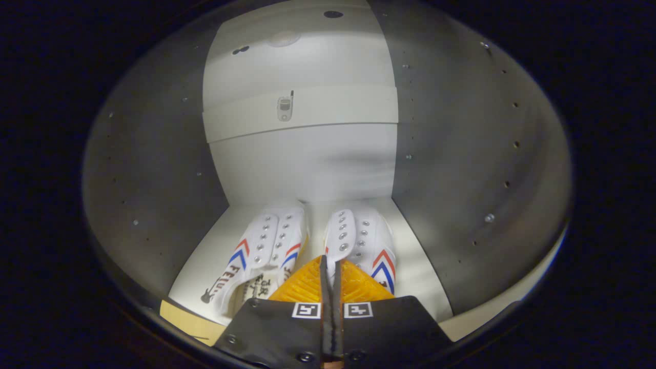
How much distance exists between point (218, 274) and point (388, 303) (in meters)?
0.210

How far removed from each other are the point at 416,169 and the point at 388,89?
0.479 feet

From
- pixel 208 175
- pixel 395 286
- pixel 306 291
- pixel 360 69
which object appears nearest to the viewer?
pixel 306 291

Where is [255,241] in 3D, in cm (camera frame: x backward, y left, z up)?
(-16.9, 8.7, -6.6)

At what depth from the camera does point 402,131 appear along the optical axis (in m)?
0.216

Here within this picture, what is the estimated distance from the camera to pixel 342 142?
247mm

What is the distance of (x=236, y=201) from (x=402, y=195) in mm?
314

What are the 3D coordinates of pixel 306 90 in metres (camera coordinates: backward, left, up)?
(-0.204, 0.038, 0.170)

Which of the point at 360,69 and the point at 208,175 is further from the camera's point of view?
the point at 208,175

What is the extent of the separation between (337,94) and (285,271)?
26.2cm

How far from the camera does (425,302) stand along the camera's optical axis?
0.365 feet

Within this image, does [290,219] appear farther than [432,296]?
Yes

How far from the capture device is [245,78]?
7.22 inches

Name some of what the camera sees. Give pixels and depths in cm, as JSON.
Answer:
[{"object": "back wall", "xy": [302, 159], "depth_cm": 26.1}, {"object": "shelf", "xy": [205, 256], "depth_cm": 18.1}, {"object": "cabinet", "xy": [462, 154], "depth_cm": 10.4}]

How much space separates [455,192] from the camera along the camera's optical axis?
0.392 feet

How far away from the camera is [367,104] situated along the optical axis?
0.214 meters

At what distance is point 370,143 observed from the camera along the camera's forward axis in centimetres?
24.7

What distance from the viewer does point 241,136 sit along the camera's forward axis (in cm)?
23.5
